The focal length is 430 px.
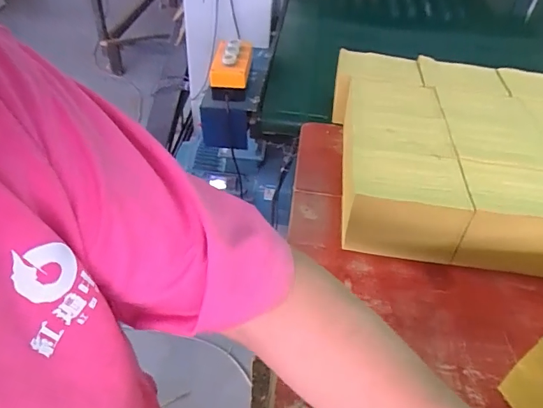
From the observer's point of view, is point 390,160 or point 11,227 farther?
point 390,160

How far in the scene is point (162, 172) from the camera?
0.847ft

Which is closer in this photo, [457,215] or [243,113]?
[457,215]

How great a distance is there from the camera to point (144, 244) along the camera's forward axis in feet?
0.786

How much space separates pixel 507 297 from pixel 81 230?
598mm

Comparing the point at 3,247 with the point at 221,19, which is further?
the point at 221,19

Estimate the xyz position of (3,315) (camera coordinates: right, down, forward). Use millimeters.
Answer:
(-115, 48, 187)

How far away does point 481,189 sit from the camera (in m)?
0.604

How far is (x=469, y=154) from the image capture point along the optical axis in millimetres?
665

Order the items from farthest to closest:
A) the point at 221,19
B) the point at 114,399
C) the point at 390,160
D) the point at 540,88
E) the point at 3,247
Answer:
1. the point at 221,19
2. the point at 540,88
3. the point at 390,160
4. the point at 114,399
5. the point at 3,247

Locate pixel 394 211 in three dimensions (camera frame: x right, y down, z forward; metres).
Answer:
(0.165, 0.011, 0.582)

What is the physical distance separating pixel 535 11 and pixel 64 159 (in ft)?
8.244

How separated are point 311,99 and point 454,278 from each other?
466 mm

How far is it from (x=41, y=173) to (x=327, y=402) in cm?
23.5

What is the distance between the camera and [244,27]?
4.408 feet

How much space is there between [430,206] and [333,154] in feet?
0.930

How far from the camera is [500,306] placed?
1.974ft

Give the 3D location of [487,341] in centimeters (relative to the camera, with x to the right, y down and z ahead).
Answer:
(28.0, 17.8, 56.3)

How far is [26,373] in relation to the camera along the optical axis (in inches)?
7.76

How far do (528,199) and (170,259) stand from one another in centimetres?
54.7

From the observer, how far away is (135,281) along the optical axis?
0.246 meters

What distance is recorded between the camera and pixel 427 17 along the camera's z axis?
76.39 inches

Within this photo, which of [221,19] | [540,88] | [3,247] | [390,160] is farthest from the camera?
[221,19]
